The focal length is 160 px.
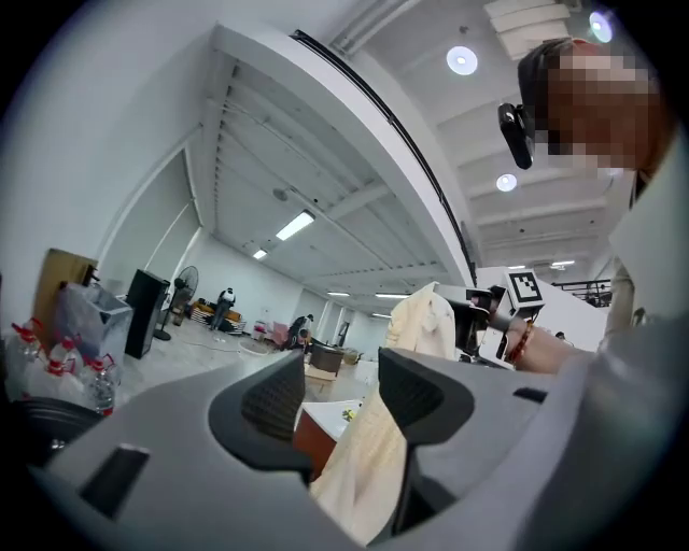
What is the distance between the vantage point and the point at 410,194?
1368 mm

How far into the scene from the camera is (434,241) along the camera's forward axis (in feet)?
6.067

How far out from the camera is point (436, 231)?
1.691 meters

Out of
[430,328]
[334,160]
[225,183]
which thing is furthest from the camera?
[225,183]

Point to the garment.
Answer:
(366,464)

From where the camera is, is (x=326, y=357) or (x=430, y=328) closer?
(x=430, y=328)

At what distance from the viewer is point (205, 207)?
9.401 feet

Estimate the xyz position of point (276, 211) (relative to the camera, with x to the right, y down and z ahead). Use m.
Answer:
(-1.190, -1.104, 2.745)

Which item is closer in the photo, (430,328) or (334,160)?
(430,328)

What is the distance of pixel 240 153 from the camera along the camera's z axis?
64.54 inches

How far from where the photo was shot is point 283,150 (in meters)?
1.529

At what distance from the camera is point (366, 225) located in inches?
95.42

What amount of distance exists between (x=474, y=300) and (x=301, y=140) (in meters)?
1.913

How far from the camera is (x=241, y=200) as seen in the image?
268.2 centimetres

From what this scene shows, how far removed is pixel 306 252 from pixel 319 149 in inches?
108.45

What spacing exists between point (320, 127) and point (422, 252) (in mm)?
2326

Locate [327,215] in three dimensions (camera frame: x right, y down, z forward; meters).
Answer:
(-0.196, -0.795, 2.218)

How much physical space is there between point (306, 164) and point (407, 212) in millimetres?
1360
